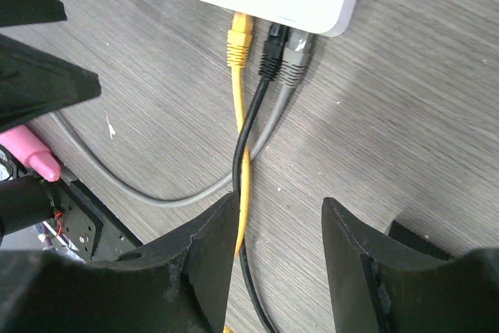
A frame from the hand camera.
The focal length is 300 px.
The range from the camera to the black plug at (x=272, y=46) is 18.6 cm.
The range from the camera to the yellow plug at (x=239, y=33) is 19.0 cm.
The range from the camera to the grey plug at (x=296, y=57) is 18.7 cm.
To grasp the grey plug at (x=296, y=57), the jaws have to slide right.
The side offset from the fingertips to the black plug at (x=272, y=46) works out to 0.4 cm to the left.
The horizontal offset in the image from the tool tip to the yellow plug at (x=239, y=33) is 2.5 cm to the left.
